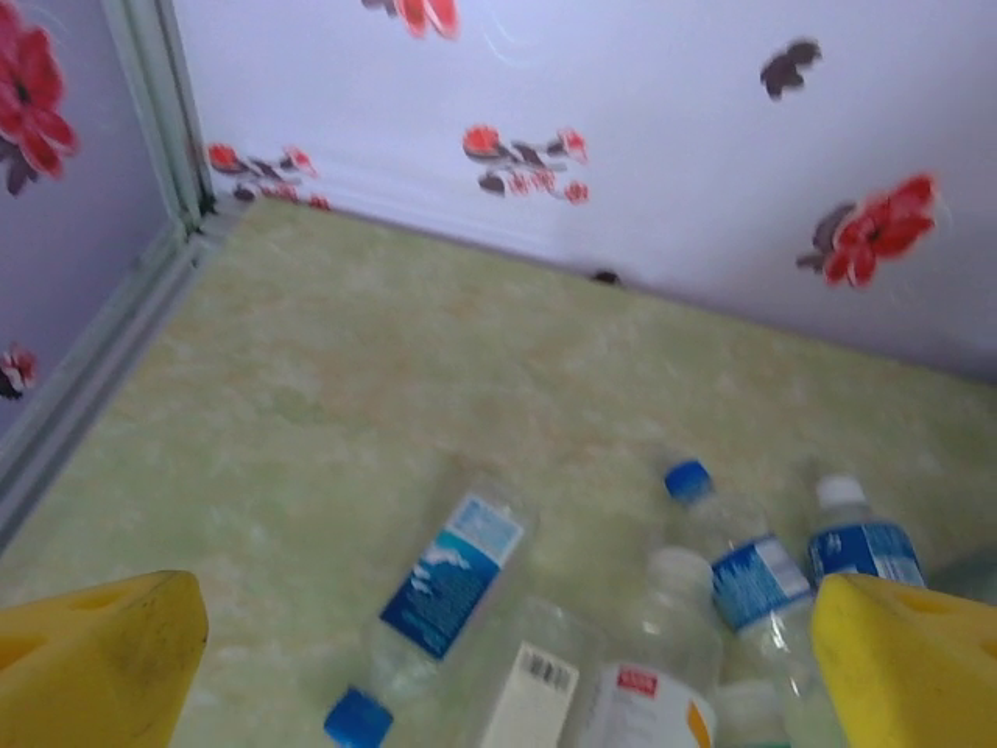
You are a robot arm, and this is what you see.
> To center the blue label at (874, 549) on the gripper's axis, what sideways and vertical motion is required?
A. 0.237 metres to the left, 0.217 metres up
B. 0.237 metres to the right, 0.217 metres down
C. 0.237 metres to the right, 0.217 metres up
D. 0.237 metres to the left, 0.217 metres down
B
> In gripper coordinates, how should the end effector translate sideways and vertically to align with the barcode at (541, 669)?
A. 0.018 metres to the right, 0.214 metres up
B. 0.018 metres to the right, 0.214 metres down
B
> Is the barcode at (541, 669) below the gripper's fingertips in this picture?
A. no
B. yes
B
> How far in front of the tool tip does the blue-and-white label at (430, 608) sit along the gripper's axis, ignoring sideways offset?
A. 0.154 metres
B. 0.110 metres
A
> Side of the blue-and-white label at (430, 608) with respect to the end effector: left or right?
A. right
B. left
B
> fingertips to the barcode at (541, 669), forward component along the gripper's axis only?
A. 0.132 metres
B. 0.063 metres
A
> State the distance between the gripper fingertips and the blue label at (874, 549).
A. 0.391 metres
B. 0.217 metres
A
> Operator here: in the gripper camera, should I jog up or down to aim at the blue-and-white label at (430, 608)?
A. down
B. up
A
